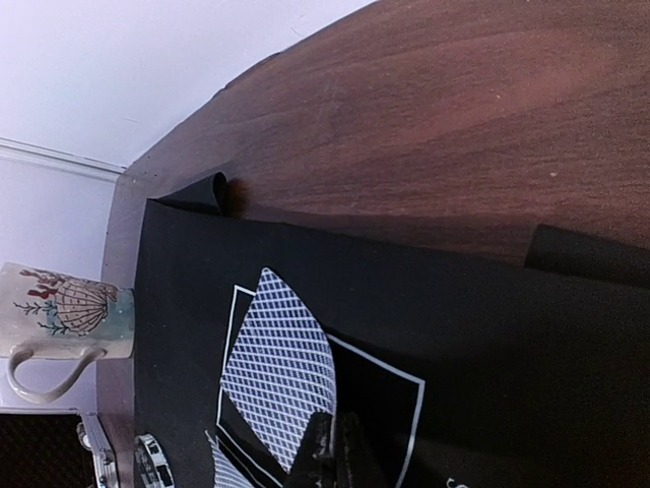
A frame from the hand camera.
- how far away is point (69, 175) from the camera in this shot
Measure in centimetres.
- I'd say 51.8 centimetres.
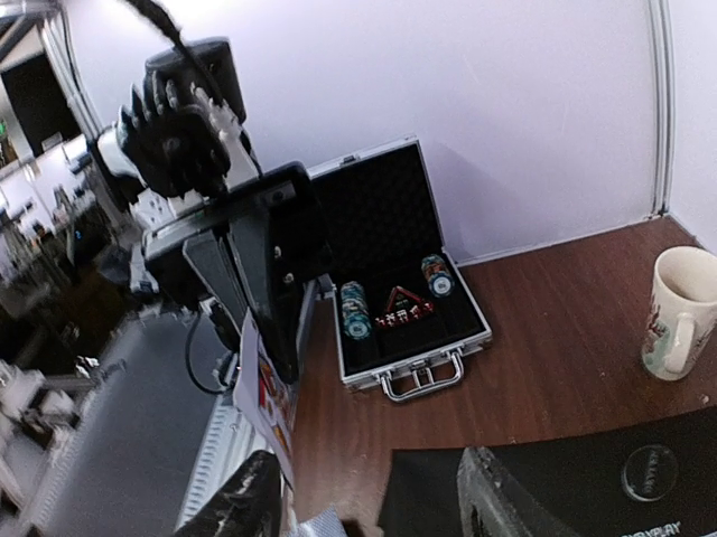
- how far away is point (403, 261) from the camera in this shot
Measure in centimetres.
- I'd say 64.0 centimetres.
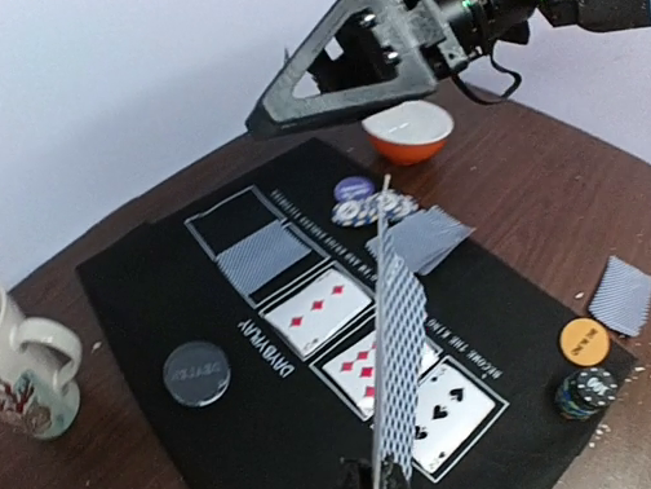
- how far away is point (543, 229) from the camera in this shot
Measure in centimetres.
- I'd say 47.5 centimetres.
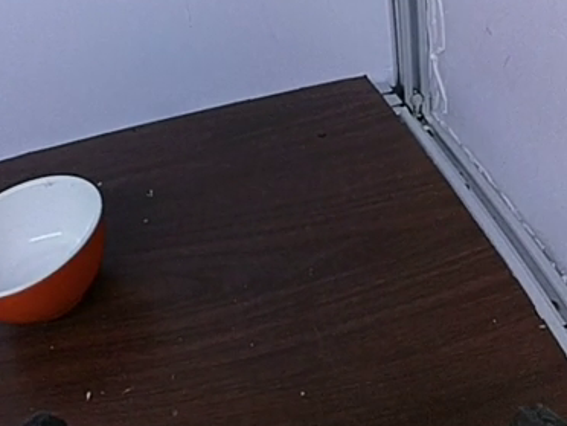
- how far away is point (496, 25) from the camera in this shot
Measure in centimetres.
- I'd say 34.6 centimetres.
